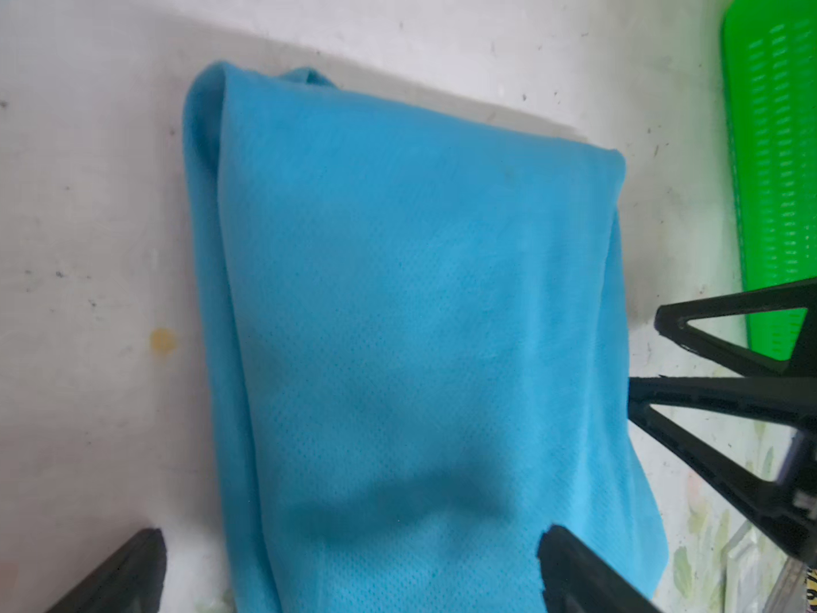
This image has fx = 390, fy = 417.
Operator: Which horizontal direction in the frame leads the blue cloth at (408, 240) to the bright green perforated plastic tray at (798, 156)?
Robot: Right
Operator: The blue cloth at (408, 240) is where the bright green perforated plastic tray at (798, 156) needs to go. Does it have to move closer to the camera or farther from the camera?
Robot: Closer
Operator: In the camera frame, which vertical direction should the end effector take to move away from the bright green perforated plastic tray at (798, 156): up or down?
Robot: Down
